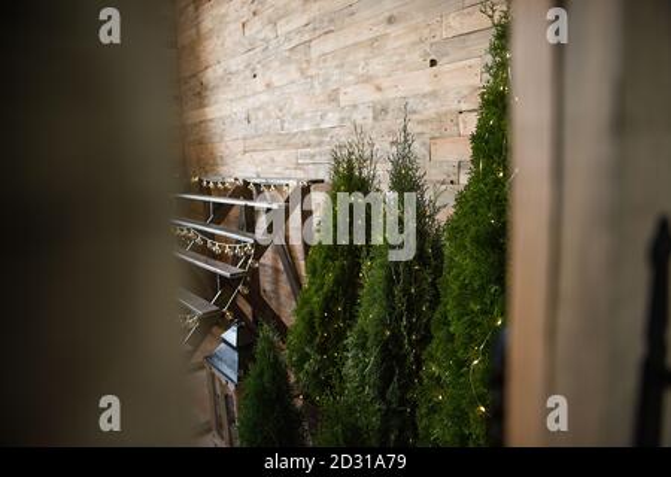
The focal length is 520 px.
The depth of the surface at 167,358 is 1.10 meters.
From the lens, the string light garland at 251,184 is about 3.69 meters away.
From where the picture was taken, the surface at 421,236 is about 2.37 meters away.
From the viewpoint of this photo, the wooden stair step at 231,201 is 3.55 meters away.
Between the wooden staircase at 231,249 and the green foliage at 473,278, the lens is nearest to the green foliage.
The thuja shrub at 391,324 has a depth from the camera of 2.39 meters.
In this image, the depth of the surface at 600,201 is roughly 1.15 meters.
